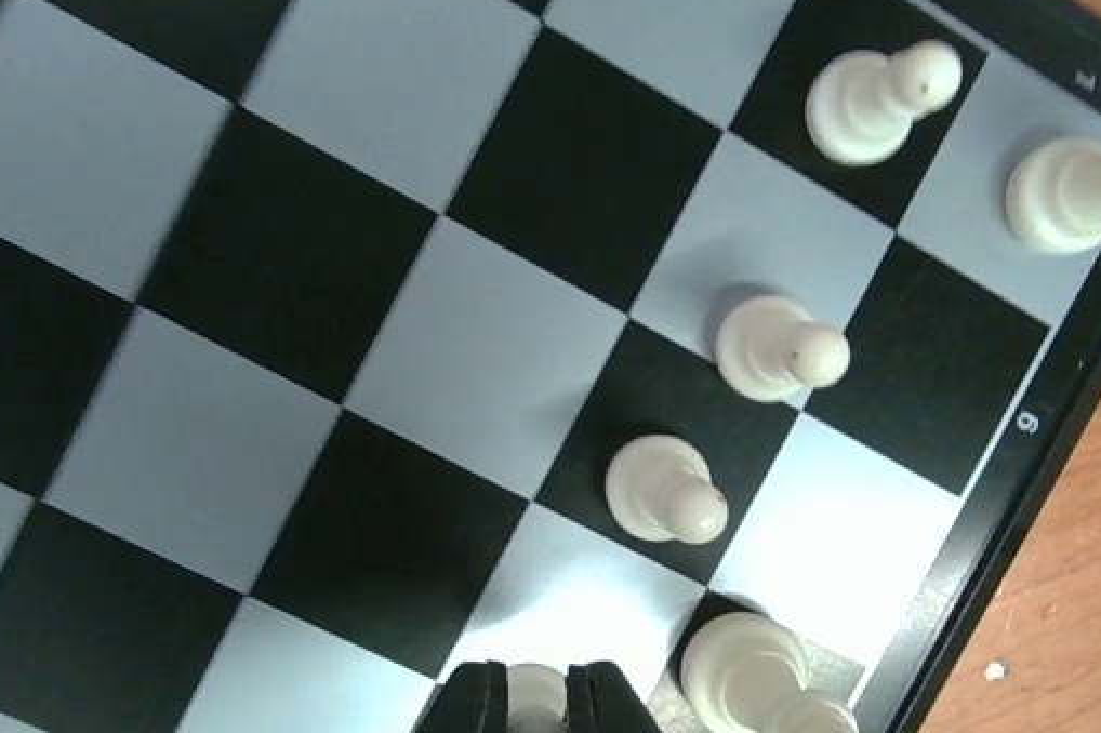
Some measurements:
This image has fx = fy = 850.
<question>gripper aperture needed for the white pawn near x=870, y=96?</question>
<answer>Approximately 1.4 cm</answer>
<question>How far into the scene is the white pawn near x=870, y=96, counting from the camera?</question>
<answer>Approximately 11.9 cm</answer>
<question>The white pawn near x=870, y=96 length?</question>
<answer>Approximately 2.3 cm</answer>
